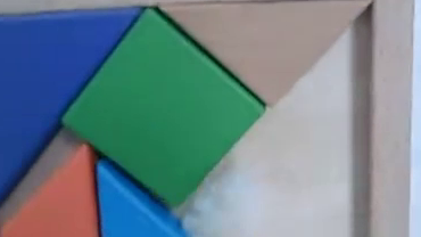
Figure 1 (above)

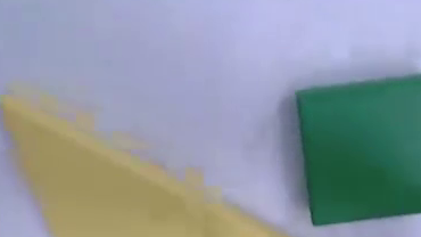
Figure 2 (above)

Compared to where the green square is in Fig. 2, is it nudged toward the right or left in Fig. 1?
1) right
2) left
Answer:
2
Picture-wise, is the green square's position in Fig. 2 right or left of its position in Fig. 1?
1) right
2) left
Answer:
1
